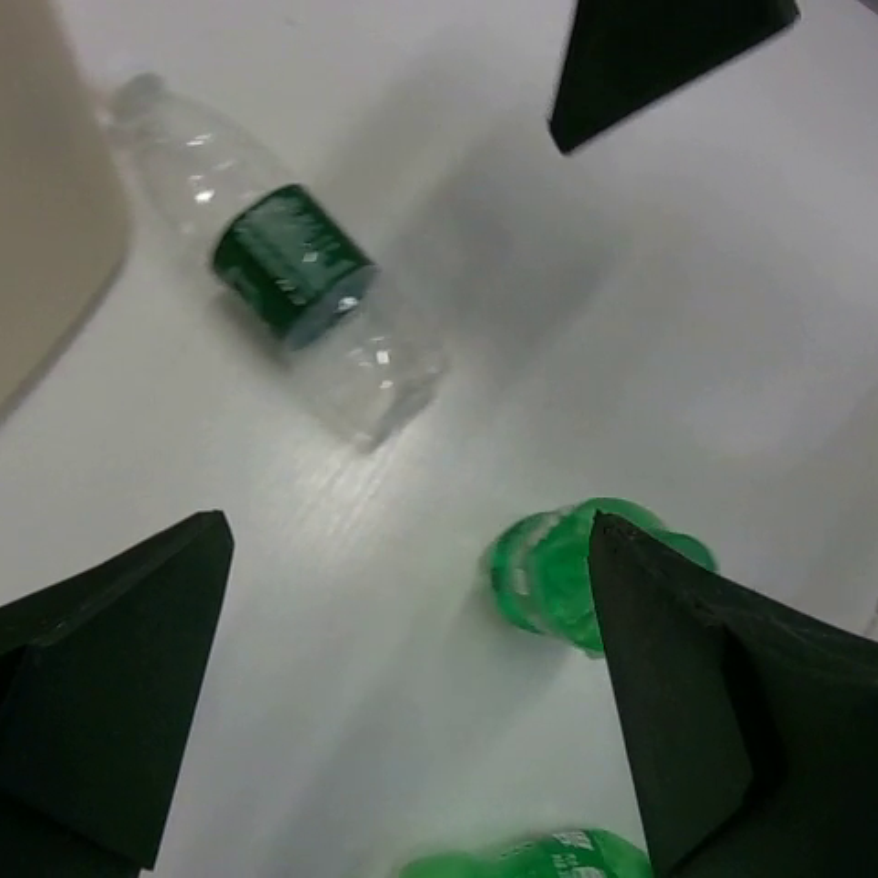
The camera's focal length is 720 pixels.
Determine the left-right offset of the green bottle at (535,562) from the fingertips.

It comes to 4.8 centimeters to the right.

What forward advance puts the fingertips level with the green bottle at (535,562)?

The green bottle at (535,562) is 6.9 centimeters ahead.

